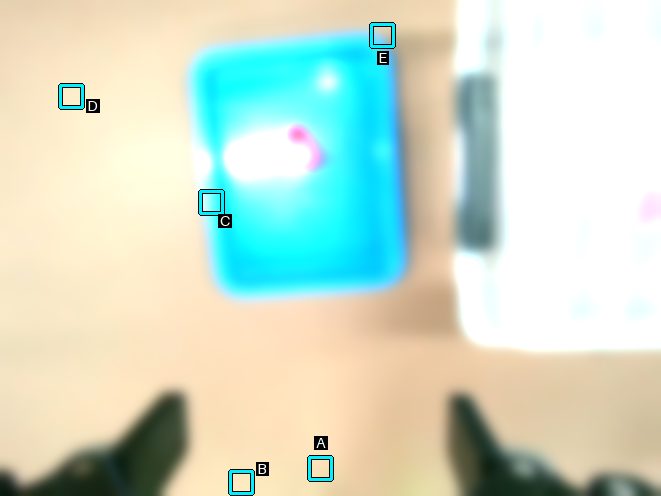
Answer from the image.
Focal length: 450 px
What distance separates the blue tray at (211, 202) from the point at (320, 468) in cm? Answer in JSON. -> {"estimate_cm": 44.2}
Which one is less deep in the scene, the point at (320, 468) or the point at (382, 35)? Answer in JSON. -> {"estimate": "point at (382, 35)"}
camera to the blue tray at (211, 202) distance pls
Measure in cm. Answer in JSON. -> {"estimate_cm": 62.3}
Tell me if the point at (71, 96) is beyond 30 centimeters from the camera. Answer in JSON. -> {"estimate": true}
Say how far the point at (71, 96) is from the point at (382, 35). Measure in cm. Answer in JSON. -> {"estimate_cm": 44.2}
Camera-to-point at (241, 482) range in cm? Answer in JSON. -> {"estimate_cm": 70.9}
